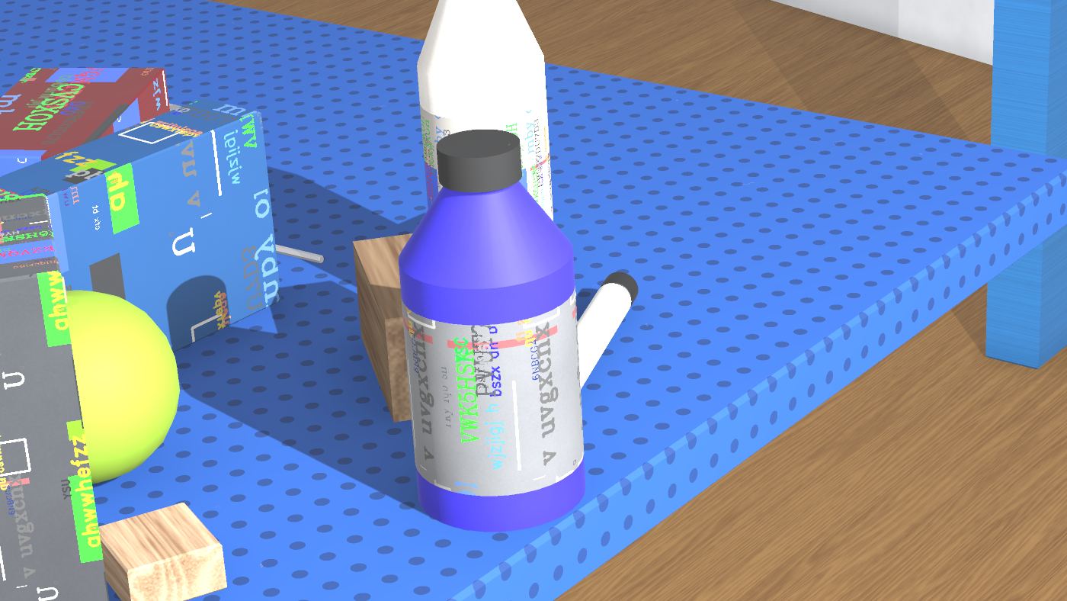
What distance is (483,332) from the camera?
83.5 cm

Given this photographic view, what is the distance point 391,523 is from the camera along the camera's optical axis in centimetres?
87.8

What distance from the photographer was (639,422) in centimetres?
94.3

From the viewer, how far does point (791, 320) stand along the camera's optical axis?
1.02 meters

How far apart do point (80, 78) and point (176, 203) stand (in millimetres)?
160

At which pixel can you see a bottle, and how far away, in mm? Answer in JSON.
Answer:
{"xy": [491, 345], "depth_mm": 838}

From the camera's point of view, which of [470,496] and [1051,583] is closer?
[470,496]

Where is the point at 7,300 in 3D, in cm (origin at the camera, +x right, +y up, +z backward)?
(-14.5, 0.0, -64.9)

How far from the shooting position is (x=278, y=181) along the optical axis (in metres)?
1.22

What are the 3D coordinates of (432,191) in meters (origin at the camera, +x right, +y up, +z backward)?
(-0.043, 0.047, -1.010)

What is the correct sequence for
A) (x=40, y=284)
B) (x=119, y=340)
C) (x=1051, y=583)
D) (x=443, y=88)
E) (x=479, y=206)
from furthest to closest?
(x=1051, y=583) > (x=443, y=88) > (x=119, y=340) > (x=479, y=206) > (x=40, y=284)

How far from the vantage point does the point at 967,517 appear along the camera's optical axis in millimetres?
2537

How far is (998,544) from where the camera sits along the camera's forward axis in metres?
2.48

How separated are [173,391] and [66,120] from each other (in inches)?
8.82

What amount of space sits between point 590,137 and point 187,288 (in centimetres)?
30.1

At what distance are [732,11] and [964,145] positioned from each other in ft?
10.17

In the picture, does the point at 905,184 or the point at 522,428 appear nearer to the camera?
the point at 522,428

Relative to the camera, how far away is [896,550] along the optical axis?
248.2cm
